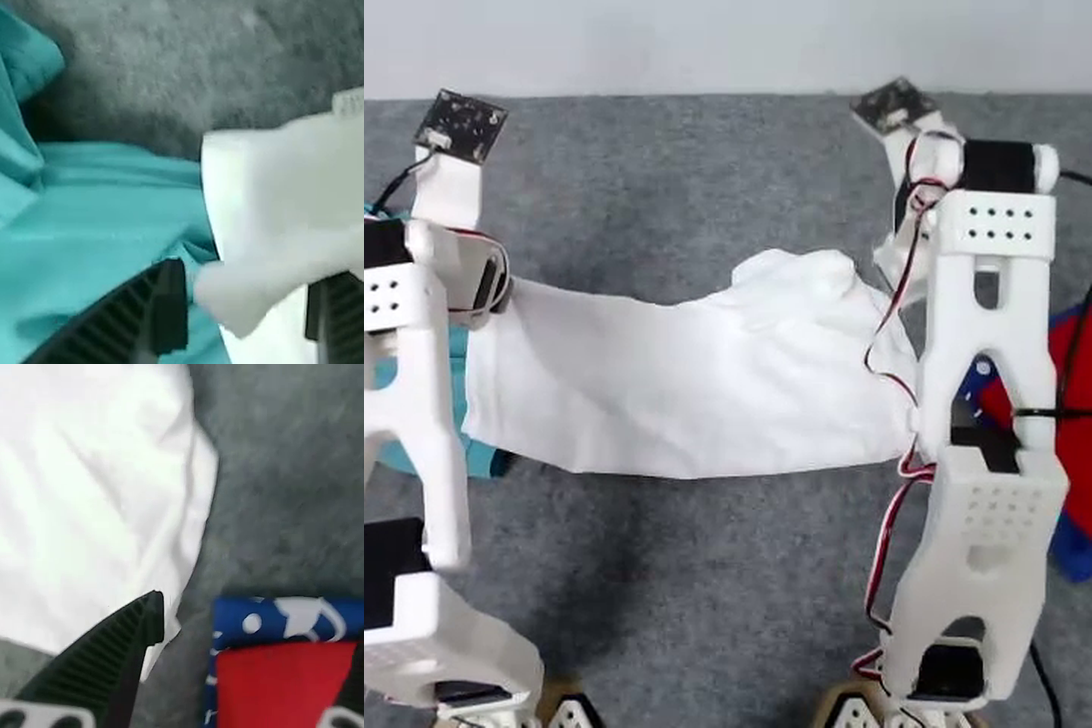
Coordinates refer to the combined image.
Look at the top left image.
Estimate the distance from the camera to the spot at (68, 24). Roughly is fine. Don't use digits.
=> Twenty-four centimetres.
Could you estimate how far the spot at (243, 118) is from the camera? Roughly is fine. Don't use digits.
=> Twenty-two centimetres.
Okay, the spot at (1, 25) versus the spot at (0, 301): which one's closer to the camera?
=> The spot at (0, 301).
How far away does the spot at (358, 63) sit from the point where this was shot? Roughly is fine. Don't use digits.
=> Twenty-one centimetres.
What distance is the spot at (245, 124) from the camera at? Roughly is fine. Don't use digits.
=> Twenty-two centimetres.
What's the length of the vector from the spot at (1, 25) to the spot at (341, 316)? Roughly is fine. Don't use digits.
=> Seventeen centimetres.
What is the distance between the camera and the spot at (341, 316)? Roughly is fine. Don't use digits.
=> Eleven centimetres.
